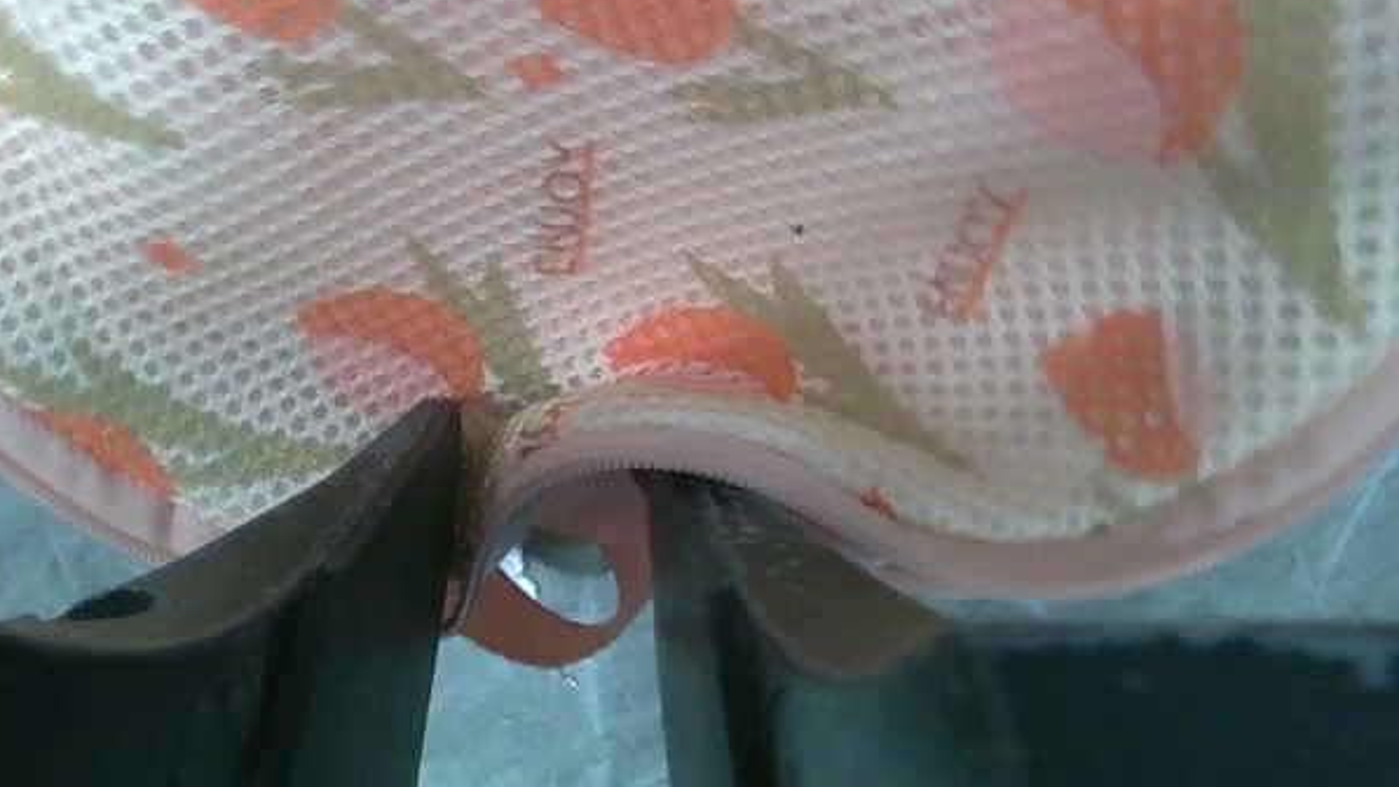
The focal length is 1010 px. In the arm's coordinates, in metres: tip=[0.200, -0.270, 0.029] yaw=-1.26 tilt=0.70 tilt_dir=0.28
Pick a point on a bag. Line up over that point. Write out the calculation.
Bag: pixel (842, 113)
Going straight down, the gripper lands at: (553, 424)
Offset right in the image ≈ 0.034 m
Offset up in the image ≈ 0.045 m
Image right, in the arm's axes = (cos(yaw), sin(yaw)) = (cos(-1.26), sin(-1.26)) = (0.306, -0.952)
Image up, in the arm's axes = (-sin(yaw), cos(yaw)) = (0.952, 0.306)
Move = offset right · image right + offset up · image up = 0.034 · (0.306, -0.952) + 0.045 · (0.952, 0.306) = (0.053, -0.019) m
Goal = tip + move = (0.200, -0.270) + (0.053, -0.019) = (0.253, -0.289) m
Length of the move = √(0.053² + (-0.019)²) = 0.056 m
Lined up to begin with (within 0.02 m)? 0.056 ≥ 0.02, so no
